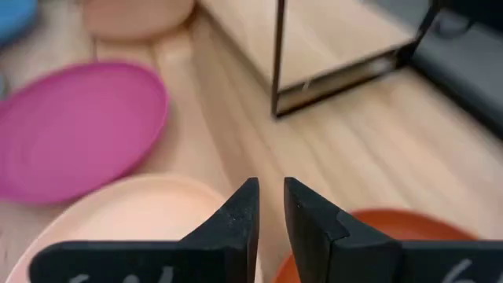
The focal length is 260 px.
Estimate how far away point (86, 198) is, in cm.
22.5
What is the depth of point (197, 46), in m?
0.38
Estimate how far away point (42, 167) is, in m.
0.26
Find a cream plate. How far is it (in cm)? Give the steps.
Position in the image: (134, 212)
Endpoints: (31, 243), (216, 190)
Apparent size = sqrt((216 - 31)**2 + (243 - 190)**2) = 192 px
Real size ~ 15.6 cm
Depth = focal length * real size / apparent size = 260 * 15.6 / 192 = 21.1 cm
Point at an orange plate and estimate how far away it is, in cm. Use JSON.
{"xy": [393, 229], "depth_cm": 20.7}
